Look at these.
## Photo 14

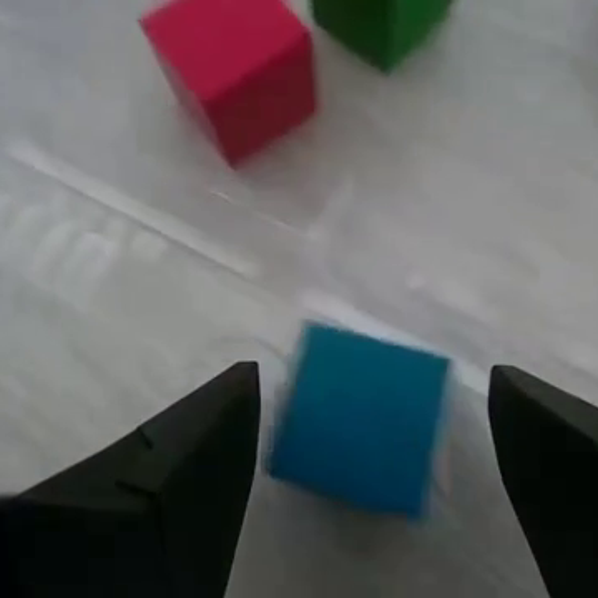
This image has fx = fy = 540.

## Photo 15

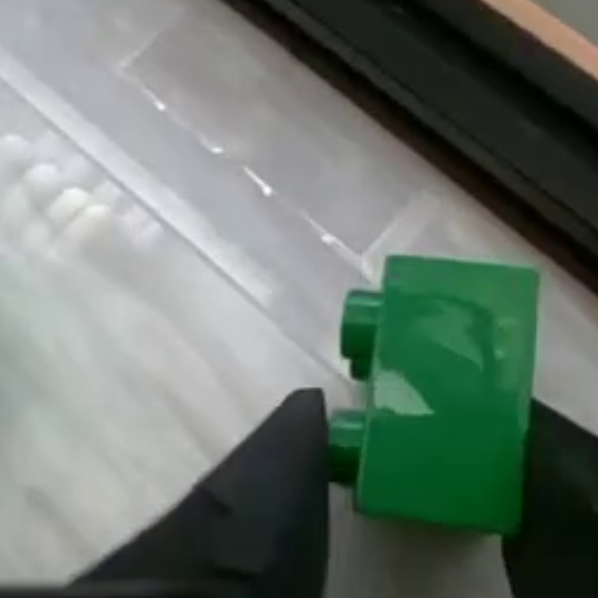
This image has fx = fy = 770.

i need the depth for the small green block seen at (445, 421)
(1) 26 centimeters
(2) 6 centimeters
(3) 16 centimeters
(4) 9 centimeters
(4)
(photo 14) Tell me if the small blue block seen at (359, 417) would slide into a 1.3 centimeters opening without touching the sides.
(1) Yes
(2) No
(2)
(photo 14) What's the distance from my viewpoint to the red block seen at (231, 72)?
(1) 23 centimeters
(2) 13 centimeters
(2)
